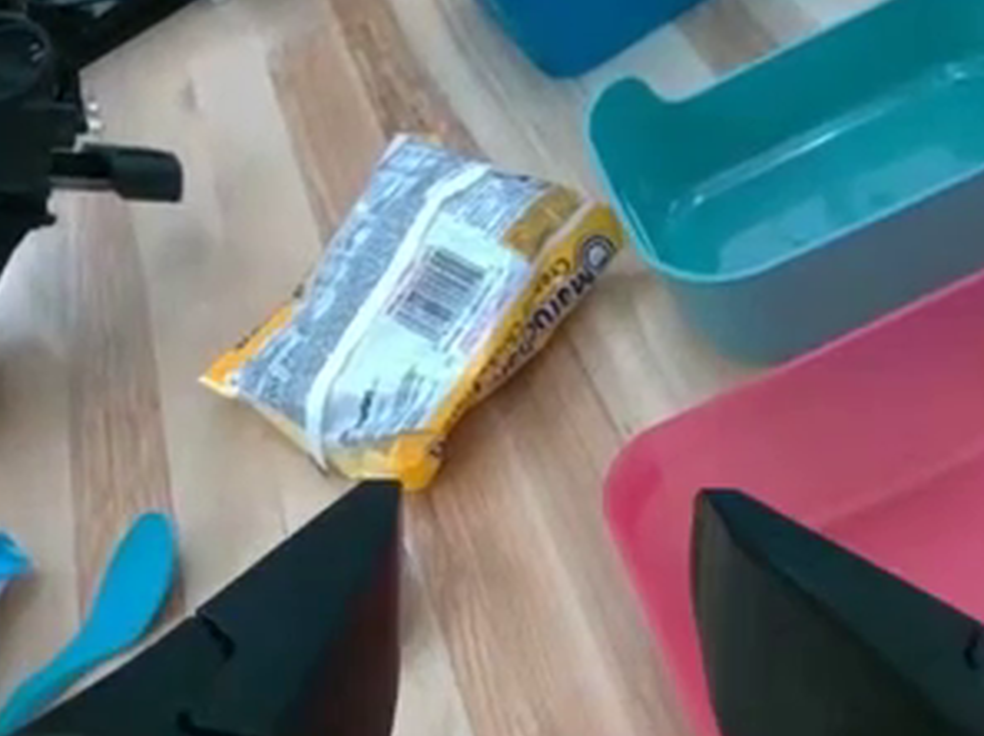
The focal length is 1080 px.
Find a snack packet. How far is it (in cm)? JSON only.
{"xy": [468, 253], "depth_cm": 36.5}
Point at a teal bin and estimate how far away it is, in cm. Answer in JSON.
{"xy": [919, 140], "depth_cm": 36.2}
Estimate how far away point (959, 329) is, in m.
0.267
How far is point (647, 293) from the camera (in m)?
0.378
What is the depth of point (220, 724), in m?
0.060
